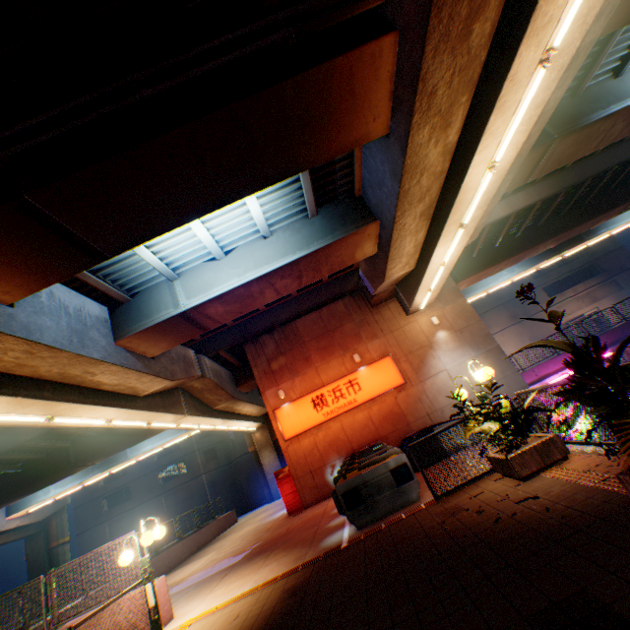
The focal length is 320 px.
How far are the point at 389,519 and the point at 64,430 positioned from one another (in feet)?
66.2

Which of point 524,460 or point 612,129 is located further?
point 612,129

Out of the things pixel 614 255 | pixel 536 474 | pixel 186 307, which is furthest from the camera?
pixel 614 255

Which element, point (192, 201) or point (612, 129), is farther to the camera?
point (612, 129)

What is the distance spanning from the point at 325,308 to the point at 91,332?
11.4m

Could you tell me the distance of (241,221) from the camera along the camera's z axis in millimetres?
10336

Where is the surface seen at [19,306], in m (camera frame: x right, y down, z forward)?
(-6.96, -0.20, 7.41)

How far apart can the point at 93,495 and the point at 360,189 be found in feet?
163

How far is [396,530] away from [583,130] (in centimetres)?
1429

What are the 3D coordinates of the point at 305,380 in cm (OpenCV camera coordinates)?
(-50, 349, 1678)

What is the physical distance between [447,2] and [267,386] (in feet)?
51.1

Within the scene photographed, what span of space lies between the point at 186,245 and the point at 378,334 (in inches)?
426

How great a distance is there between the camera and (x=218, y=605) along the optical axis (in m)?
6.91

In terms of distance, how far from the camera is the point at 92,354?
9.03 m

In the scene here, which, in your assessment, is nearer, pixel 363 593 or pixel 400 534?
pixel 363 593

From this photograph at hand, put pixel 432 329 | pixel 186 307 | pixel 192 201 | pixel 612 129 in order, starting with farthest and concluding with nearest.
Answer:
pixel 432 329, pixel 612 129, pixel 186 307, pixel 192 201

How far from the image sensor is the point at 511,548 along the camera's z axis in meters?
3.81

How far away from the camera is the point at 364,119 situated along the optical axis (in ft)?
22.8

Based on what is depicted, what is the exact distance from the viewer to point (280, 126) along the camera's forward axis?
6266mm

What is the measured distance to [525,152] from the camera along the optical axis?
9.23 metres

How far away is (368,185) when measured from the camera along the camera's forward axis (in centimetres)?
1009

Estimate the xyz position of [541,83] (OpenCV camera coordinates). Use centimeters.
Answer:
(445, -454, 618)

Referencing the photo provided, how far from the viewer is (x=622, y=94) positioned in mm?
11227
